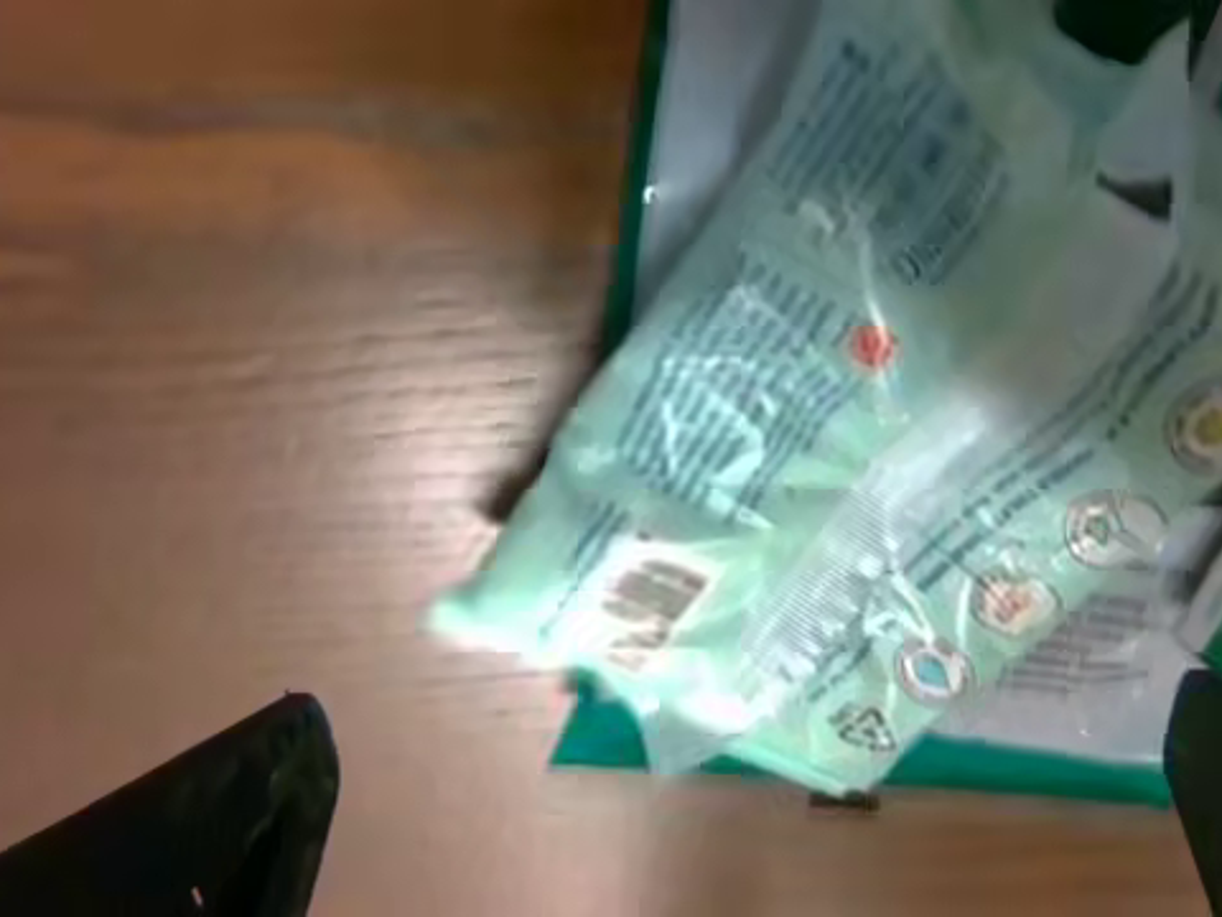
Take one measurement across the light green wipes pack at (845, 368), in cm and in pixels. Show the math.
Physical span ~ 7.8 cm
Endpoints: (680, 262), (1151, 565)
Span in pixels = sqrt((1151 - 680)**2 + (565 - 262)**2) = 560 px
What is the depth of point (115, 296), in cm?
13.4
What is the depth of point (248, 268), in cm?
13.3
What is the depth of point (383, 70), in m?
0.120
